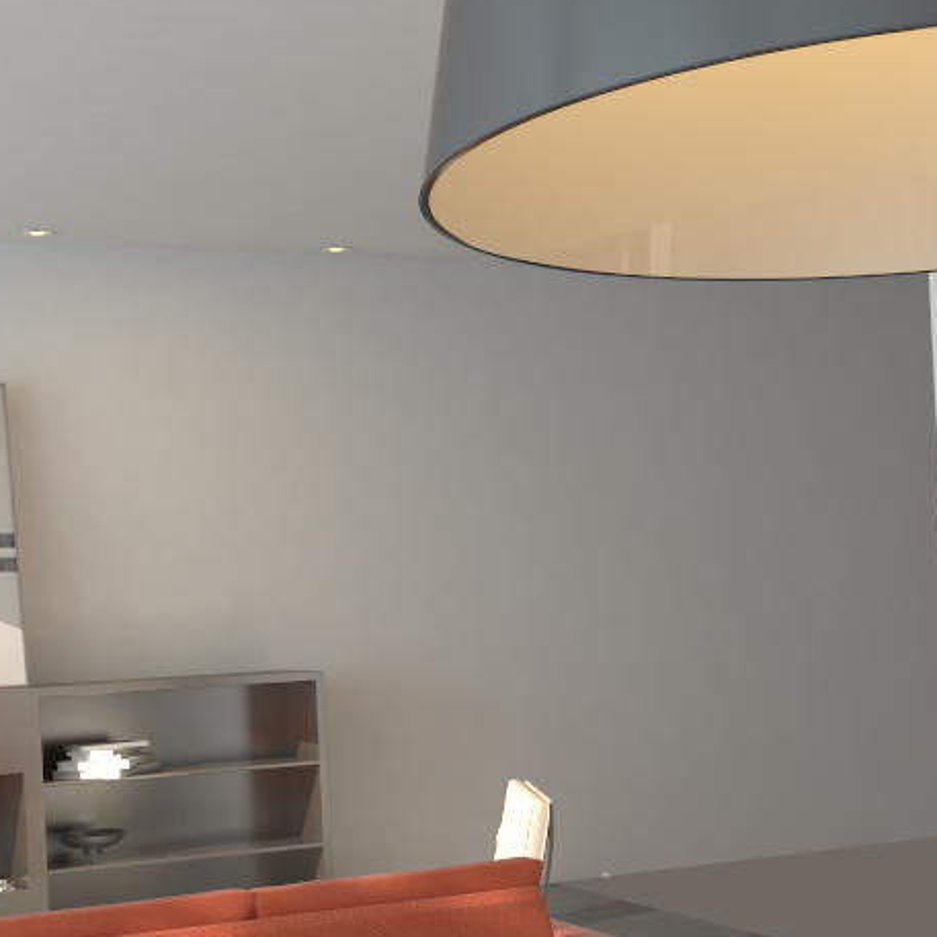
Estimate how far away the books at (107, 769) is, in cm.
780.1
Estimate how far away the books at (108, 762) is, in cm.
780.1
